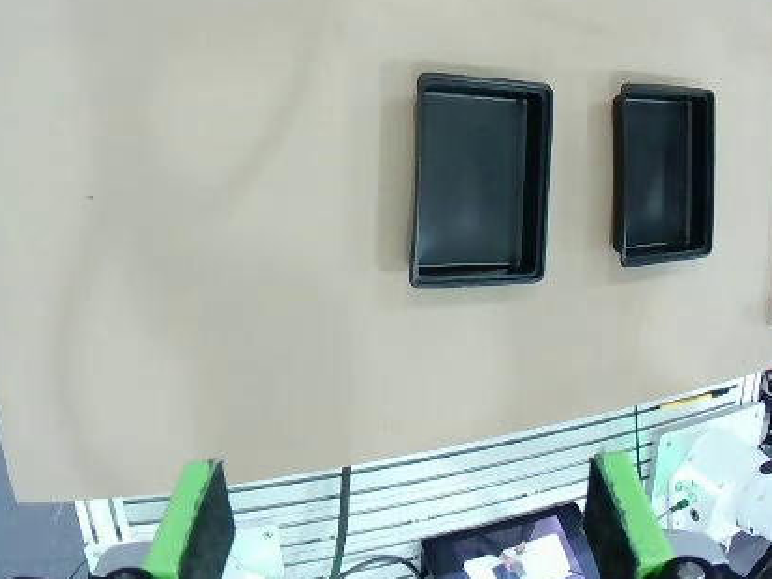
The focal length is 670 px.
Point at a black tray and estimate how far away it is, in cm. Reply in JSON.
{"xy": [485, 129], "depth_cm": 62.7}
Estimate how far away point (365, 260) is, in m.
0.607
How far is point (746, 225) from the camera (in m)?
0.779
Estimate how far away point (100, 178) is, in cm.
51.1
